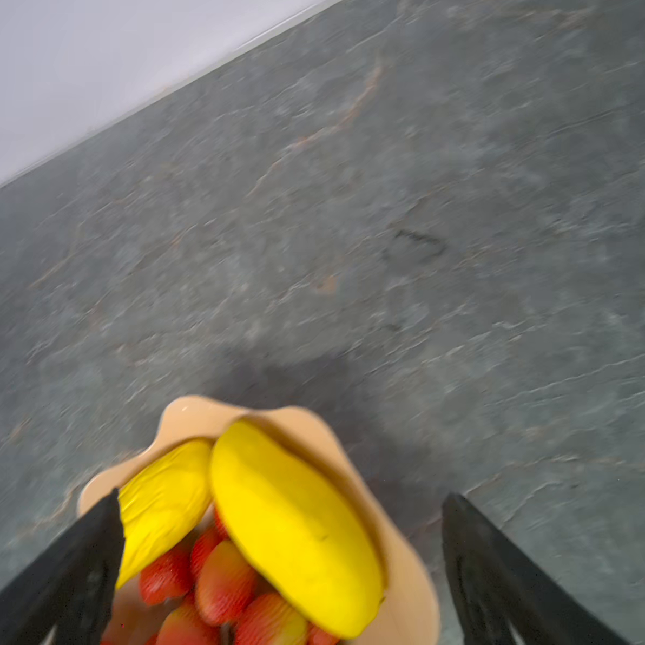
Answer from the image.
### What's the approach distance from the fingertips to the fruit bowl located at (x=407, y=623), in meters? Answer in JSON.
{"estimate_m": 0.036}

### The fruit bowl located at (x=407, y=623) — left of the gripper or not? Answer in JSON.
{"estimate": false}

